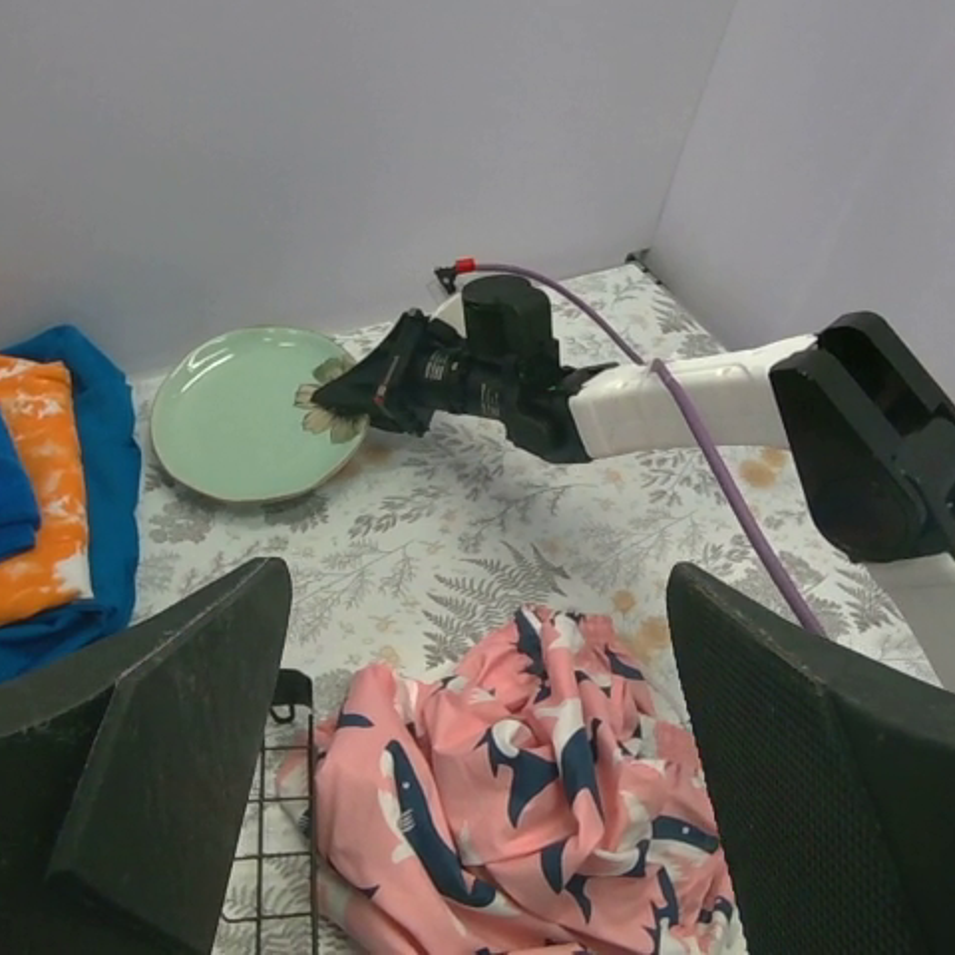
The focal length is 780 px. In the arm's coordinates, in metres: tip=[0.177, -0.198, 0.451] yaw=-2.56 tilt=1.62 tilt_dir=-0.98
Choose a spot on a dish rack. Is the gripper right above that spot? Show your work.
Dish rack: pixel (271, 890)
Where the gripper would land: below the image
Offset right in the image ≈ -0.057 m
Offset up in the image ≈ 0.053 m
Image right, in the arm's axes = (cos(yaw), sin(yaw)) = (cos(-2.56), sin(-2.56)) = (-0.836, -0.549)
Image up, in the arm's axes = (-sin(yaw), cos(yaw)) = (0.549, -0.836)
Move = offset right · image right + offset up · image up = -0.057 · (-0.836, -0.549) + 0.053 · (0.549, -0.836) = (0.077, -0.013) m
Target = tip + move = (0.177, -0.198) + (0.077, -0.013) = (0.254, -0.211) m
Distance to move = √(0.077² + (-0.013)²) = 0.078 m
Lined up (within 0.02 m)? 0.078 ≥ 0.02, so no
